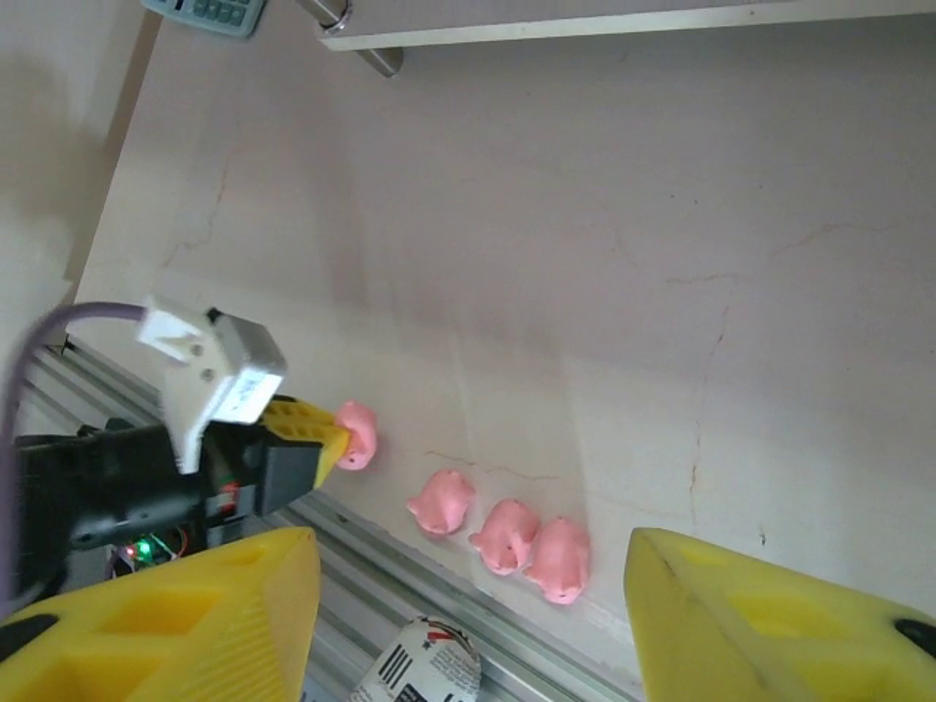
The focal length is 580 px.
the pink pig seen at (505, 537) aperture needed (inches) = 1.6
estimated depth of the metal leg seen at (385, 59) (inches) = 17.3
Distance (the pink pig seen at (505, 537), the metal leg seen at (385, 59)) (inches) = 14.1
